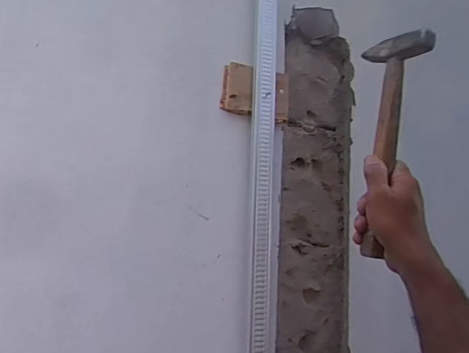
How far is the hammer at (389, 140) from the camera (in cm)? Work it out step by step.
Edges: (418, 30), (363, 256)
True span parallel to the image plane ≈ 28.2 cm
Span in pixels = sqrt((418 - 363)^2 + (256 - 30)^2) = 233 px
Focal length ≈ 450 px
Depth = focal length * true span / span in pixels = 450 * 28.2 / 233 = 54.5 cm
